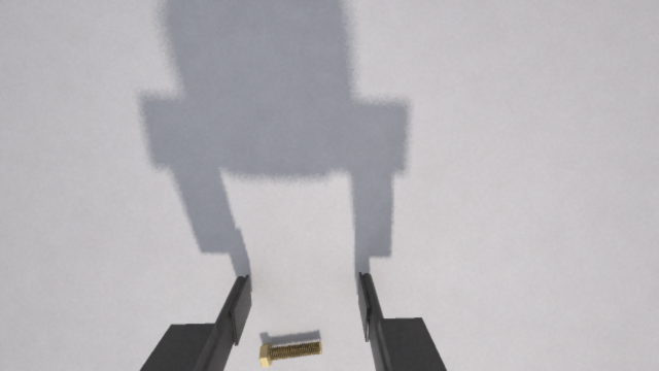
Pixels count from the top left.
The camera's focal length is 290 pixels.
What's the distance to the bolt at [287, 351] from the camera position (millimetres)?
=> About 141 mm
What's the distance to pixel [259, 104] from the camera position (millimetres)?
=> About 118 mm
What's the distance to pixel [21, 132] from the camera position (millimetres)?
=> About 122 mm
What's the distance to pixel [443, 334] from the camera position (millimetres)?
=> About 145 mm
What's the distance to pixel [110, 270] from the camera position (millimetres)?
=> About 138 mm
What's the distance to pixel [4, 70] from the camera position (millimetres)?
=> About 116 mm
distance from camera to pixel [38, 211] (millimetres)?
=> About 131 mm
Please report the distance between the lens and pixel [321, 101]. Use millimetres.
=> About 118 mm
